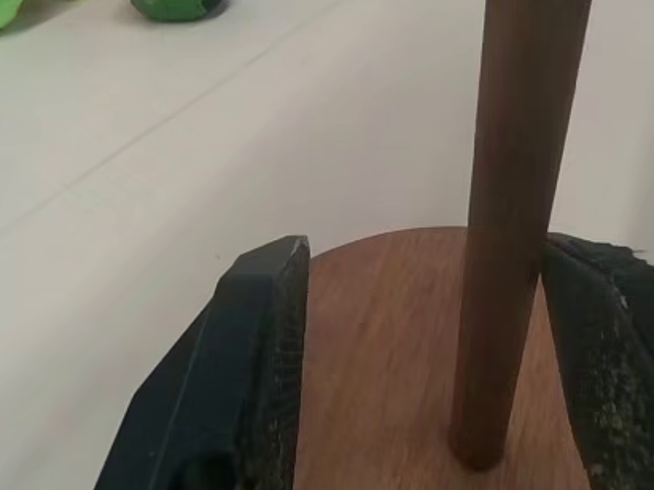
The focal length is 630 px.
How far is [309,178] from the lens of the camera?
0.223 m

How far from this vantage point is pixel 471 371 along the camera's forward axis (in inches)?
4.64

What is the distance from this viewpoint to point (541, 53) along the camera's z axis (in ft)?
0.237

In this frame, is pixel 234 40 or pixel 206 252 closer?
pixel 206 252

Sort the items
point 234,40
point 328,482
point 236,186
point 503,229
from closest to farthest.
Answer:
point 503,229
point 328,482
point 236,186
point 234,40

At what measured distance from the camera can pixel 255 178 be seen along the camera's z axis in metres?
0.225

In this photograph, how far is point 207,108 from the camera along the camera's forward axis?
0.262m

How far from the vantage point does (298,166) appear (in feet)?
0.753

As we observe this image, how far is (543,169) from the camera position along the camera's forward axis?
8.2 centimetres

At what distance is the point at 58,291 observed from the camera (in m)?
0.191

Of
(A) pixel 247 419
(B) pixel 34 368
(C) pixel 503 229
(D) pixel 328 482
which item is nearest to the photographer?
(A) pixel 247 419

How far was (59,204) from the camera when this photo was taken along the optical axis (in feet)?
0.724

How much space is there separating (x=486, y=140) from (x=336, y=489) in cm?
7.7

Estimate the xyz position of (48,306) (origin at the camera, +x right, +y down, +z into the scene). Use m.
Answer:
(-0.080, 0.017, 0.187)

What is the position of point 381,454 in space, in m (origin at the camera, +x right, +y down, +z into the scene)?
(0.011, 0.042, 0.128)

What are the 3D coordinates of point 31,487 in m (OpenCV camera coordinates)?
(-0.065, 0.054, 0.148)

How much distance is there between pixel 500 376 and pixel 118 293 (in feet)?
0.387

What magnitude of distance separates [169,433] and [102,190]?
0.584 ft

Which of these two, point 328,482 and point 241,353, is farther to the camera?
point 328,482

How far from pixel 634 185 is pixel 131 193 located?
0.574 feet

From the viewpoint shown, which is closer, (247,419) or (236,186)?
(247,419)

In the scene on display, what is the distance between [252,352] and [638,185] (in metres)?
0.186
